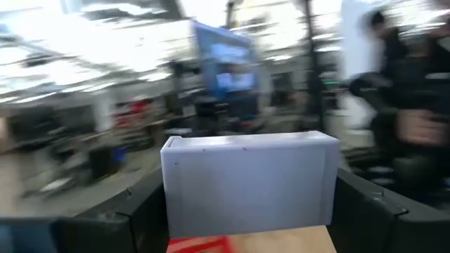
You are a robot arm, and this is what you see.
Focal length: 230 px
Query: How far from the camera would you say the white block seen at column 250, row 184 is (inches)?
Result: 3.1in
